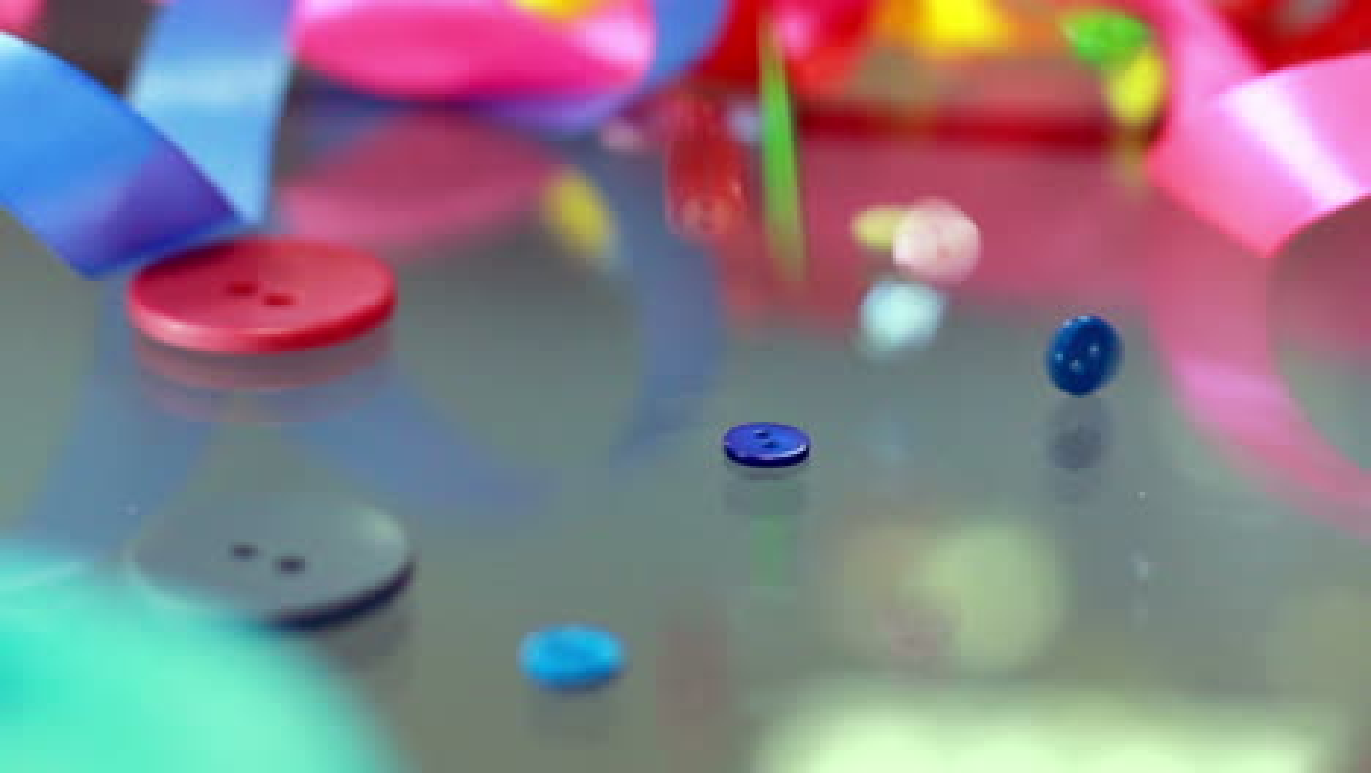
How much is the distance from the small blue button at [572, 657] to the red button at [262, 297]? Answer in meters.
0.074 m
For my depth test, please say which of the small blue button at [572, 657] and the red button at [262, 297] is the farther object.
the red button
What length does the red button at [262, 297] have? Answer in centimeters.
2.7 cm
